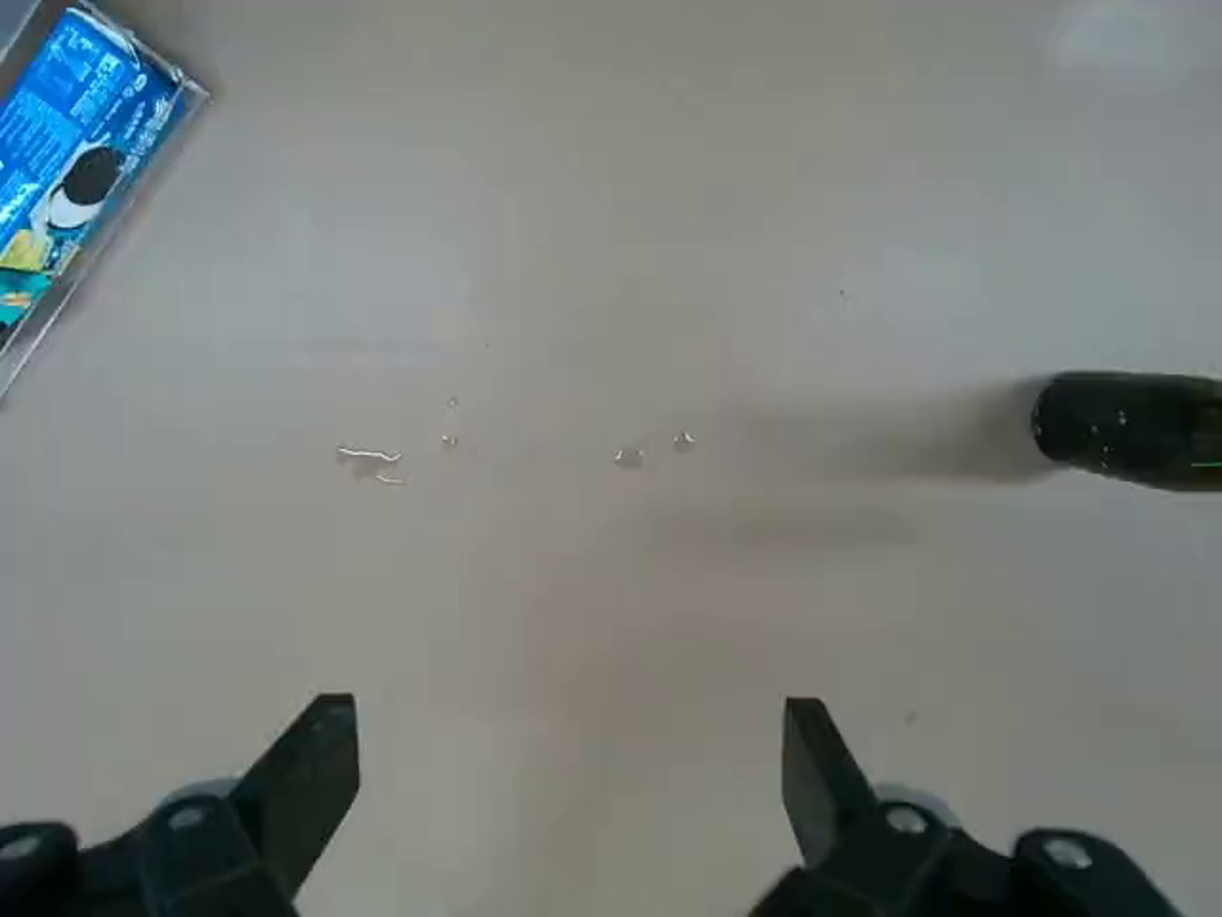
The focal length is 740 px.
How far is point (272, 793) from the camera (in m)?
0.107
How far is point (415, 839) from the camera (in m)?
0.683
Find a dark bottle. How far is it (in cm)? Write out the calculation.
Pixel: (1142, 428)
Opposite edges: (1125, 478), (1129, 375)
Apparent size = √((1129 - 1125)² + (478 - 375)²) = 103 px
Actual size ≈ 8.1 cm
Depth = focal length × actual size / apparent size = 740 × 8.1 / 103 = 58.2 cm
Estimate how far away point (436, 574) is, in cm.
64.4
